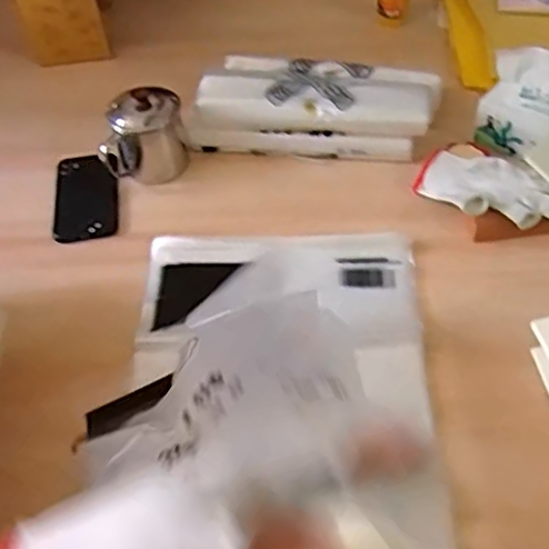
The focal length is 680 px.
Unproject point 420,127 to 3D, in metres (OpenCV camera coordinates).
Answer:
(0.179, -0.180, 0.824)

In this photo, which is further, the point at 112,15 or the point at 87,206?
the point at 112,15

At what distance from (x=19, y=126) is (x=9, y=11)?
16.2 cm

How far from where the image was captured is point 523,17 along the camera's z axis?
1014mm

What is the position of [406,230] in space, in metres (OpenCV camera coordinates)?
(0.156, -0.052, 0.798)

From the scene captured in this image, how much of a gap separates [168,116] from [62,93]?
26.8cm

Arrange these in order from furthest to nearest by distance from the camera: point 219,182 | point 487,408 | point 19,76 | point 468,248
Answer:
1. point 19,76
2. point 219,182
3. point 468,248
4. point 487,408

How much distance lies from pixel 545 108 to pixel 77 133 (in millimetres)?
663

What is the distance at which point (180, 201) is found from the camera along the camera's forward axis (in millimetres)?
854

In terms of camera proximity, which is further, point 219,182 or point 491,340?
point 219,182

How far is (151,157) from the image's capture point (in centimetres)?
86.1

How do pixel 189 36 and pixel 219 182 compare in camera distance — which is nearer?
pixel 219 182

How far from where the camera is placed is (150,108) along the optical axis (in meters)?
0.85

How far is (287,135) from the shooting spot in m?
0.88

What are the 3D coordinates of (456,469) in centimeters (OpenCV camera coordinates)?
(16.2, 17.4, 60.3)

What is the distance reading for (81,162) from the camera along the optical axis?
90.2 centimetres

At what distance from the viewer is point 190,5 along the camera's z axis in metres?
1.09

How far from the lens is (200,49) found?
1.09 m

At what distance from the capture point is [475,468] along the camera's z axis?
0.60 metres

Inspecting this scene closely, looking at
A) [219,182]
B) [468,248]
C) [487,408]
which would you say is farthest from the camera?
[219,182]

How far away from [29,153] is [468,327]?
68.5 centimetres

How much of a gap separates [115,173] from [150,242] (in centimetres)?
12.5

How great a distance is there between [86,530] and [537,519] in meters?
0.41
